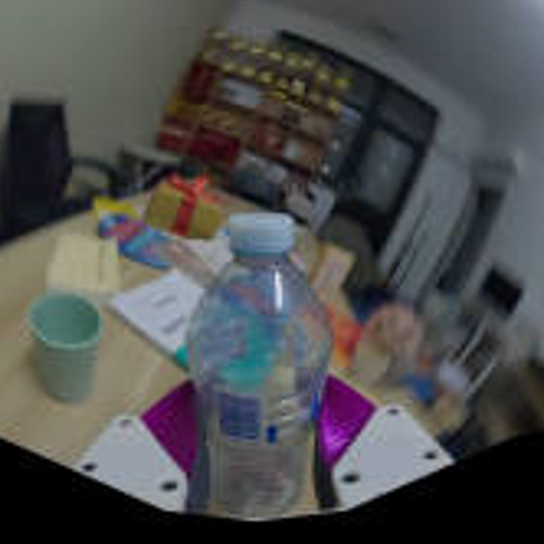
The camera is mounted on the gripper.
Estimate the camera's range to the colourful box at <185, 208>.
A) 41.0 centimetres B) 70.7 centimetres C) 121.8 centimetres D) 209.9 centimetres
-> B
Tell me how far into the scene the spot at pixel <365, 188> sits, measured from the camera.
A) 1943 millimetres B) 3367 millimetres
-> B
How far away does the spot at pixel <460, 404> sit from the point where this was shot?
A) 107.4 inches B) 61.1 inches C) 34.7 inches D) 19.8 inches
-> B
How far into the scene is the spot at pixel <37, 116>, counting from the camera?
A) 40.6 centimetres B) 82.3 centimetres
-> B
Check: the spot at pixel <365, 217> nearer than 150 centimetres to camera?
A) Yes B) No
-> B
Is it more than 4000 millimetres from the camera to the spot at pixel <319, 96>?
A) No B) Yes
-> A
